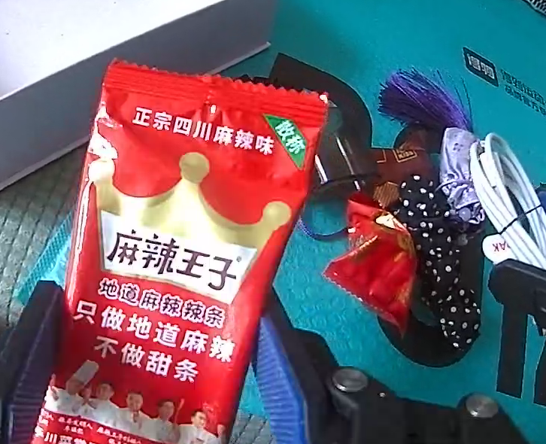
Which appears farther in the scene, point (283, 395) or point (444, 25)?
point (444, 25)

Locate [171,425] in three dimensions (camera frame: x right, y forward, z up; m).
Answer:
(-0.021, 0.101, -0.049)

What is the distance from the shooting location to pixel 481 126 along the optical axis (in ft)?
1.25

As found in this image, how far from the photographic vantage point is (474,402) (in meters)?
0.08

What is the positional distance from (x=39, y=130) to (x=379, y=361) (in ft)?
0.77

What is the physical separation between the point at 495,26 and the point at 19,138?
555mm

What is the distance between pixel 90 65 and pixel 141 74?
0.14 meters

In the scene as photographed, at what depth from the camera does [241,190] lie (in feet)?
0.35

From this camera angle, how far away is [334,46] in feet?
1.22

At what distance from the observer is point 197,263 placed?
0.345ft

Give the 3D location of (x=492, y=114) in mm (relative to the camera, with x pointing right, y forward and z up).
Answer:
(213, 397, 92)

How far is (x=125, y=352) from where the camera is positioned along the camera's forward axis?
0.332 ft

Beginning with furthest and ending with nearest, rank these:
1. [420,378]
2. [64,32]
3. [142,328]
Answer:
[64,32]
[420,378]
[142,328]

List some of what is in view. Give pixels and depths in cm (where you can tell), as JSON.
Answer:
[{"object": "black dotted scrunchie", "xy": [439, 259]}, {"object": "open white box", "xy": [40, 10], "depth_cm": 32.2}, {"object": "tall red snack packet", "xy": [183, 281], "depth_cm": 10.5}, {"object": "cable", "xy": [515, 206]}]

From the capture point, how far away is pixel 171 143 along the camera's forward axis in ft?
0.35

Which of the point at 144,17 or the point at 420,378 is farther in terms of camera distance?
the point at 144,17

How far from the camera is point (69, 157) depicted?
0.917 ft

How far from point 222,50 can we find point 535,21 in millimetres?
562
